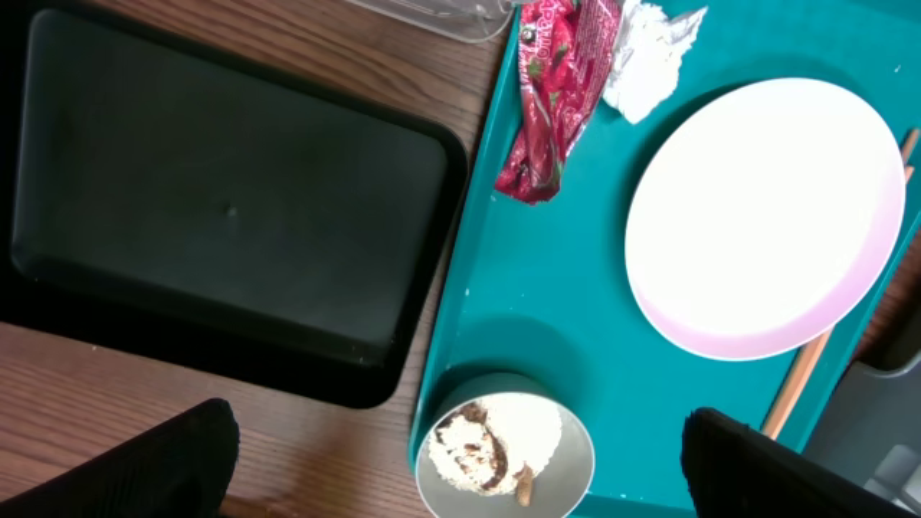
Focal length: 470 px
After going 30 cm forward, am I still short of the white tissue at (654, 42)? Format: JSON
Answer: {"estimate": false}
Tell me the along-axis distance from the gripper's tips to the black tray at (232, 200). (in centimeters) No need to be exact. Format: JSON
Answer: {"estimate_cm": 21}
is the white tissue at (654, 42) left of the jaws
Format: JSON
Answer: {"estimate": false}
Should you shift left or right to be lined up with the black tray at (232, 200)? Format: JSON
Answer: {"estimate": "left"}
